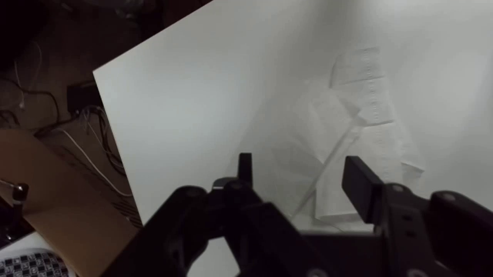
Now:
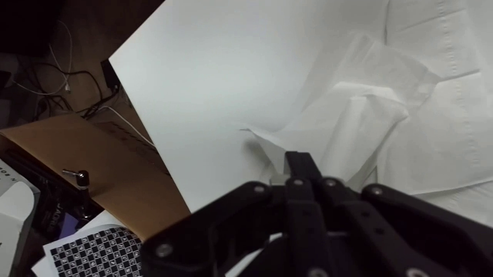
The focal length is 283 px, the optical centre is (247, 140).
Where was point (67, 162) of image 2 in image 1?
[4, 175]
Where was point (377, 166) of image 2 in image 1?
[316, 189]
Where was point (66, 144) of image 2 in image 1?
[8, 157]
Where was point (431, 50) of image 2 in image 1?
[361, 102]
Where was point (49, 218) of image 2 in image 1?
out of view
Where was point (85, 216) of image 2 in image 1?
[9, 237]
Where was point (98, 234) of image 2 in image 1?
[19, 260]
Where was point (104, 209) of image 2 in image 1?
[35, 231]
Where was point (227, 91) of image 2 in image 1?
[199, 112]
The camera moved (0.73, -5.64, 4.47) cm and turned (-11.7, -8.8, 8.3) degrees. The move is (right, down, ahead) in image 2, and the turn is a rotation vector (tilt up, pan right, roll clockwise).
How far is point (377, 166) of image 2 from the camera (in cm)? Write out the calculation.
Same point in image 1: (316, 189)
Lens distortion: small
Without the rotation = (316, 189) rotated by (11.7, 8.8, -8.3) degrees = (366, 118)
Shift in y = 118 - 166 = -48 px
Pixels from centre = 118 - 140 = -22 px
Depth = (focal length · move down - pixels from centre · move ahead) / shift = (283 · (-5.64) - (-22) · 4.47) / (-48) = (-1596.12 - (-98.34)) / (-48) = -1497.78 / (-48) = 31.2 cm
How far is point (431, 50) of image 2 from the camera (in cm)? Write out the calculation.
Same point in image 1: (361, 102)
Lens distortion: small
Without the rotation = (361, 102) rotated by (11.7, 8.8, -8.3) degrees = (412, 13)
Shift in y = 13 - 50 = -37 px
Pixels from centre = 13 - 140 = -127 px
Depth = (focal length · move down - pixels from centre · move ahead) / shift = (283 · (-5.64) - (-127) · 4.47) / (-37) = (-1596.12 - (-567.69)) / (-37) = -1028.43 / (-37) = 27.8 cm
